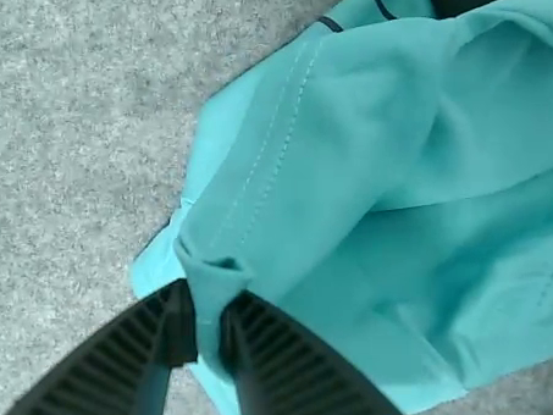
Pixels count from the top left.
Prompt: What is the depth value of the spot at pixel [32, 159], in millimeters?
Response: Roughly 216 millimeters from the viewpoint.

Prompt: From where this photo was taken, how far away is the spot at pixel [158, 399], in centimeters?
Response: 10.6 centimeters.

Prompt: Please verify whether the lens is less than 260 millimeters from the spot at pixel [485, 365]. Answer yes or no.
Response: yes

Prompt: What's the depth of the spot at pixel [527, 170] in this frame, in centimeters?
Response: The spot at pixel [527, 170] sits about 17.7 centimeters away.

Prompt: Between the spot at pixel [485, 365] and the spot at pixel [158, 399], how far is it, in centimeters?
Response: Straight line: 12.1 centimeters.

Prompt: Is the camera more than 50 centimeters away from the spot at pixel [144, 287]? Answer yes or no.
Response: no

